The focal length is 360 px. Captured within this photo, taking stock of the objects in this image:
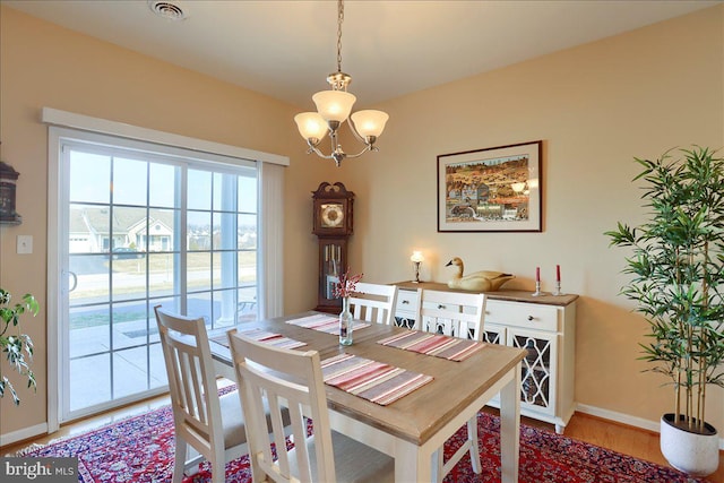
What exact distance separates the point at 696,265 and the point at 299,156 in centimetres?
327

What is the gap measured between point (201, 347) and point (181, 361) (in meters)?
0.23

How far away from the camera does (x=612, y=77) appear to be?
2520mm

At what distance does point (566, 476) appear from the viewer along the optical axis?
6.25ft

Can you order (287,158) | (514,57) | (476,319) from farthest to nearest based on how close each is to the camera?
1. (287,158)
2. (514,57)
3. (476,319)

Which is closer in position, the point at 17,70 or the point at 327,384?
the point at 327,384

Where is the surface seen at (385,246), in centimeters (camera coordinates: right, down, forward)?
(24, 5, 371)

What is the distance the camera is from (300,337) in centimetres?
183

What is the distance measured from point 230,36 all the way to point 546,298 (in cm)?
287

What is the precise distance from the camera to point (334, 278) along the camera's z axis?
12.0 feet

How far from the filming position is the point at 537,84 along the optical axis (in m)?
2.82

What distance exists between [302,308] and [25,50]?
2940 millimetres

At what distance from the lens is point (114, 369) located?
2717 millimetres

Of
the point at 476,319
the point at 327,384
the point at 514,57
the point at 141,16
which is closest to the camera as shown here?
the point at 327,384

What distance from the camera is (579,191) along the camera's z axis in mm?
2641

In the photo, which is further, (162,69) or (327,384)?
(162,69)

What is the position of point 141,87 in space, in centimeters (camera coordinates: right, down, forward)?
(-167, -117, 272)

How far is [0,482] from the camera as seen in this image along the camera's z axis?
172 centimetres

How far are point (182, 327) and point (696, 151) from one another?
10.0 ft

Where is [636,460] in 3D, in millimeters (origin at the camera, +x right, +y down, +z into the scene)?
(1566, 1253, 2041)

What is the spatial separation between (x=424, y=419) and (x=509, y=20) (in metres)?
2.46

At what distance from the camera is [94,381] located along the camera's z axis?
262 cm

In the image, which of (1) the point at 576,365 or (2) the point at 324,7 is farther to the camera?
(1) the point at 576,365
